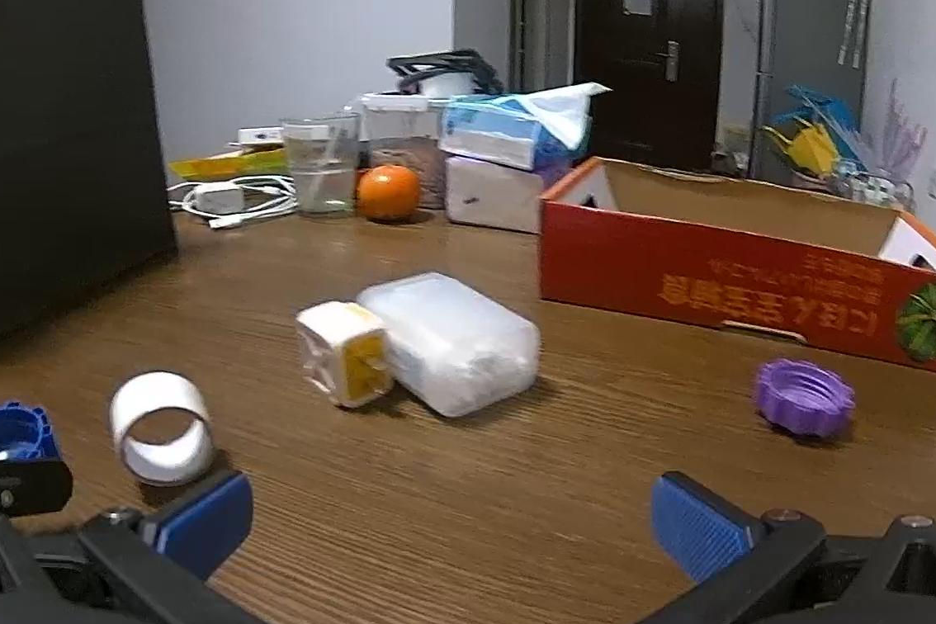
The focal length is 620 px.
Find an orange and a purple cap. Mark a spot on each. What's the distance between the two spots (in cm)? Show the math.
Orange: at (390, 191), depth ≈ 60.0 cm
Purple cap: at (798, 396), depth ≈ 27.7 cm
Offset across the image ≈ 29.5 cm
Depth offset = 60.0 - 27.7 = 32.3 cm
Distance = sqrt(offset across the image^2 + depth offset^2) = sqrt(29.5^2 + 32.3^2) = 43.7 cm
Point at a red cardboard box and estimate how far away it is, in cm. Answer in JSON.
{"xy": [816, 269], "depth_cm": 34.5}
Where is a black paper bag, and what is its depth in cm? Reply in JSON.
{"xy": [9, 83], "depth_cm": 33.9}
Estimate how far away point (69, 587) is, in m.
0.072
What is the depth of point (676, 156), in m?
4.471
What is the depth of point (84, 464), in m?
0.251
